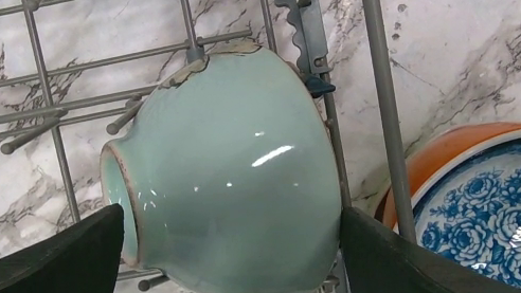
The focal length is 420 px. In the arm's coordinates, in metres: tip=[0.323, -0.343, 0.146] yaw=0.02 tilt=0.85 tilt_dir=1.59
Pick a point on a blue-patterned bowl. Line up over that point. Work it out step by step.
Blue-patterned bowl: pixel (502, 211)
Going straight down, the gripper lands at: (231, 216)
Gap right in the picture ≈ 0.145 m
Gap up in the picture ≈ -0.010 m
Picture right, in the arm's axes = (cos(yaw), sin(yaw)) = (cos(0.02), sin(0.02)) = (1.000, 0.020)
Picture up, in the arm's axes = (-sin(yaw), cos(yaw)) = (-0.020, 1.000)
Move = gap right × picture right + gap up × picture up = 0.145 × (1.000, 0.020) + (-0.010) × (-0.020, 1.000) = (0.145, -0.007) m
Target = tip + move = (0.323, -0.343) + (0.145, -0.007) = (0.468, -0.350) m
Distance to move = √(0.145² + (-0.007)²) = 0.145 m
Lined up to begin with (within 0.02 m)? 0.145 ≥ 0.02, so no
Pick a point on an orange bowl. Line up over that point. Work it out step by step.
Orange bowl: pixel (441, 150)
Going straight down, the gripper lands at: (231, 216)
Gap right in the picture ≈ 0.095 m
Gap up in the picture ≈ 0.023 m
Picture right, in the arm's axes = (cos(yaw), sin(yaw)) = (cos(0.02), sin(0.02)) = (1.000, 0.020)
Picture up, in the arm's axes = (-sin(yaw), cos(yaw)) = (-0.020, 1.000)
Move = gap right × picture right + gap up × picture up = 0.095 × (1.000, 0.020) + 0.023 × (-0.020, 1.000) = (0.095, 0.025) m
Target = tip + move = (0.323, -0.343) + (0.095, 0.025) = (0.418, -0.318) m
Distance to move = √(0.095² + 0.025²) = 0.098 m
Lined up to begin with (within 0.02 m)? 0.098 ≥ 0.02, so no
